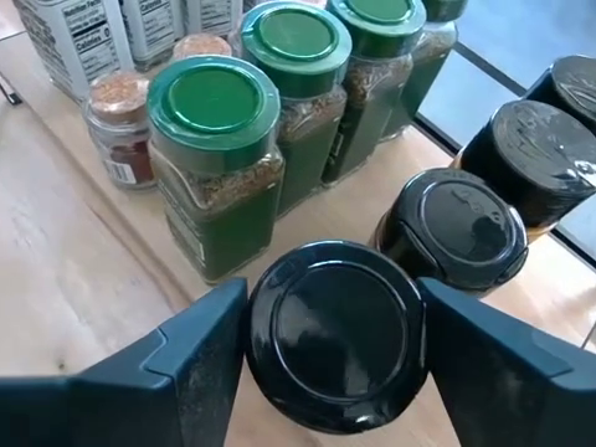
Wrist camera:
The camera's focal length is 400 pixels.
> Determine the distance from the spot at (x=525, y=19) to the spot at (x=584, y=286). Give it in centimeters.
distance from the spot at (x=525, y=19) to the spot at (x=584, y=286) is roughly 234.1 cm
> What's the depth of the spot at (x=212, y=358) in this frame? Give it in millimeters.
Along the camera's viewing axis, the spot at (x=212, y=358) is 74 mm out.
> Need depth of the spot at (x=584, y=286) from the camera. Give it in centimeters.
The spot at (x=584, y=286) sits 25.4 cm from the camera.
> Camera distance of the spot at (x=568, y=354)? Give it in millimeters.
The distance between the lens and the spot at (x=568, y=354) is 64 mm.
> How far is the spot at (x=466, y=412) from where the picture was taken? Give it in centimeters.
In this image, the depth of the spot at (x=466, y=412) is roughly 8.0 cm.
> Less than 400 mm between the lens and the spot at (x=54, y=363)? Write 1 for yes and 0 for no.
1
